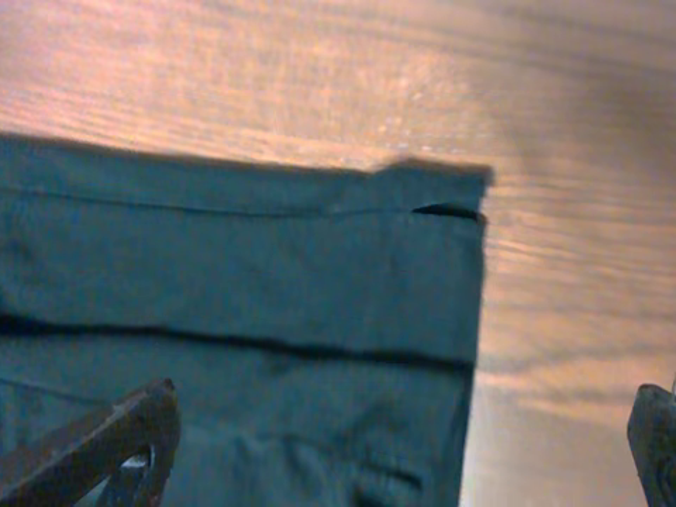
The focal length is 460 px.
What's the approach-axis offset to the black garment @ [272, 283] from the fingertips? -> Roughly 177 millimetres ahead of the tips.
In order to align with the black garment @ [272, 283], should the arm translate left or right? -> I'd say left.
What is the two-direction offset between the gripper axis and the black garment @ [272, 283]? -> It's 83 millimetres to the left and 65 millimetres down.
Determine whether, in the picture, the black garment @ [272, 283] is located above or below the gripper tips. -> In the picture, the black garment @ [272, 283] is above the gripper tips.
